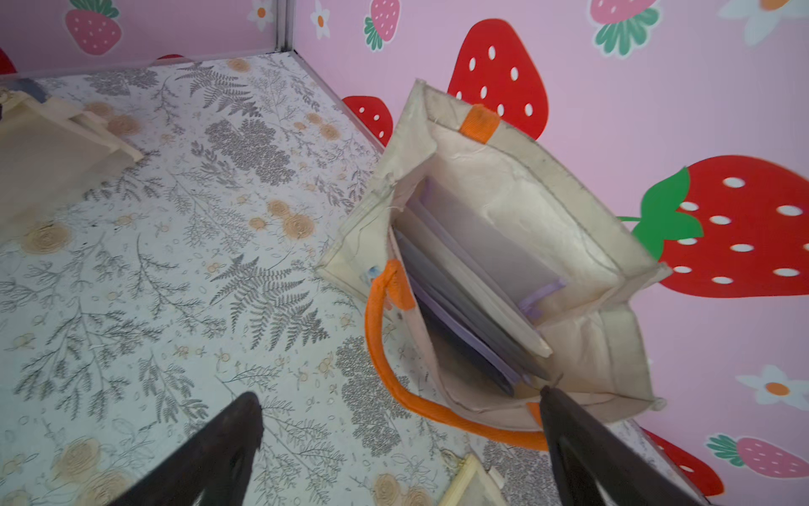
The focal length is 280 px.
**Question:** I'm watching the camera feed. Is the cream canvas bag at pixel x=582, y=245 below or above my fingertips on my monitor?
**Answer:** above

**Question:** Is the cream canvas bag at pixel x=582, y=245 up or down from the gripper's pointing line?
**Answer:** down

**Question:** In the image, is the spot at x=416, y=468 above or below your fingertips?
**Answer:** below

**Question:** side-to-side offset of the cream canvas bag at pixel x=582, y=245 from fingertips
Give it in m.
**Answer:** right: 0.205 m

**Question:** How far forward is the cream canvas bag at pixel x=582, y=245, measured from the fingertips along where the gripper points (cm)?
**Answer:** 22.9 cm

